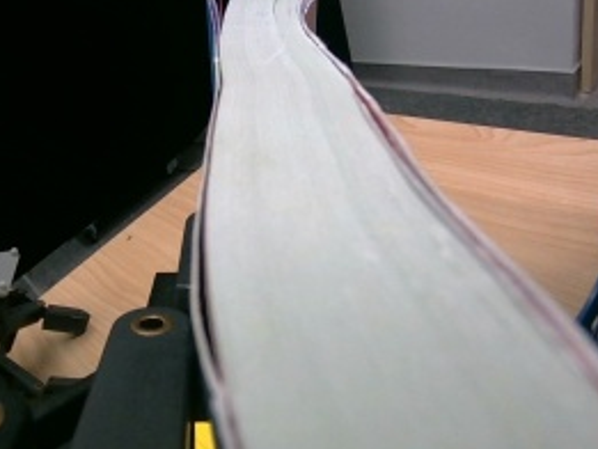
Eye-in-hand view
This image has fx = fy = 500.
How far off is the spot at 551,143 from whoever took this picture?
[A] 1.5 ft [B] 1.1 ft [C] 2.2 ft
[A] 1.5 ft
Give me the depth of the spot at 56,374.
[A] 2.8 ft [B] 5.8 ft [C] 1.4 ft
[C] 1.4 ft
Is the spot at 493,72 out past 10 ft from the camera?
[A] No [B] Yes
[A] No
depth of the spot at 397,72
[A] 3.6 ft [B] 2.2 ft [C] 5.9 ft
[C] 5.9 ft
